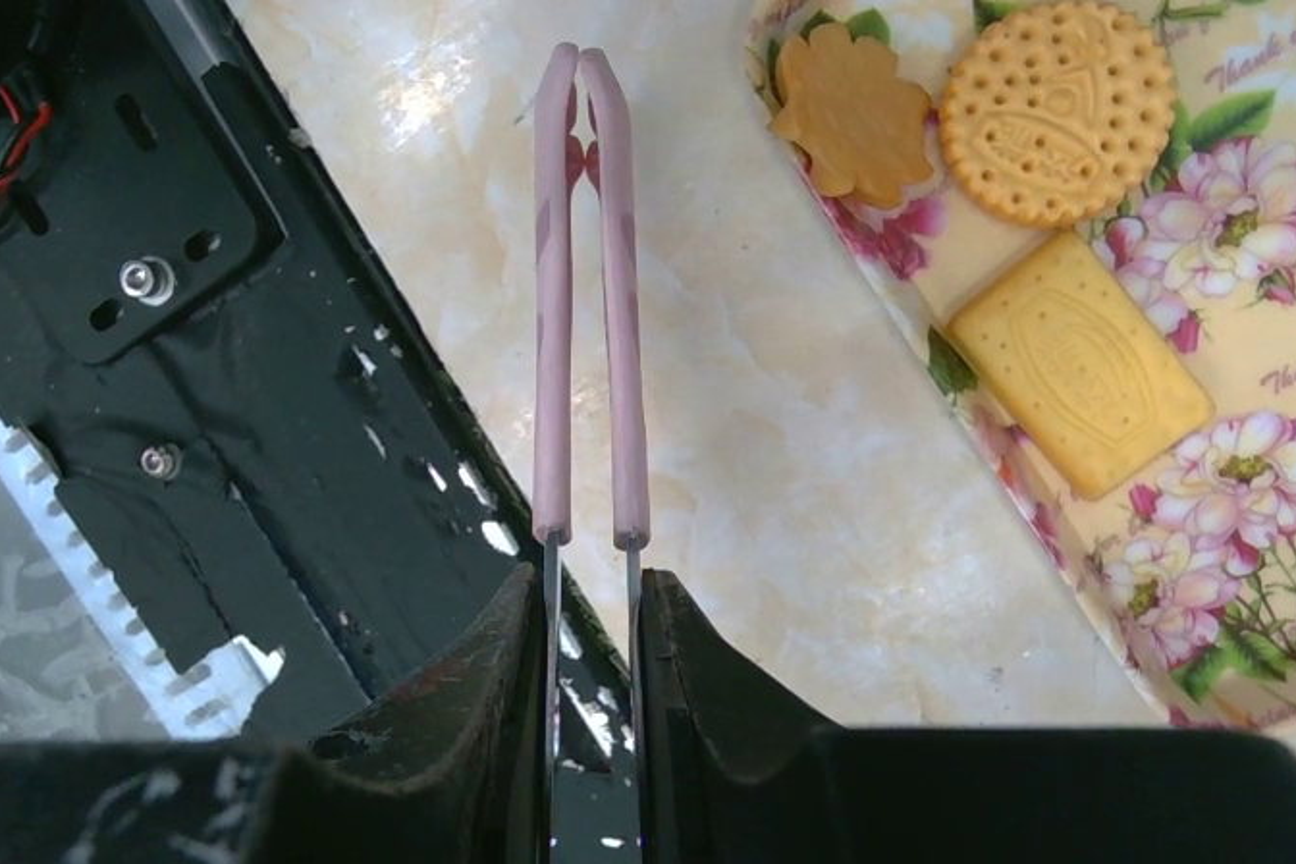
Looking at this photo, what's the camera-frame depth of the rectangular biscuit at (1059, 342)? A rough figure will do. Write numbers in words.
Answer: eight inches
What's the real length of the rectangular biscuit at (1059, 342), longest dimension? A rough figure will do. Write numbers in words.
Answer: two inches
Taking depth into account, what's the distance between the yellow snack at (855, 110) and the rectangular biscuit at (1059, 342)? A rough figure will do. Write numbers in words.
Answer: three inches
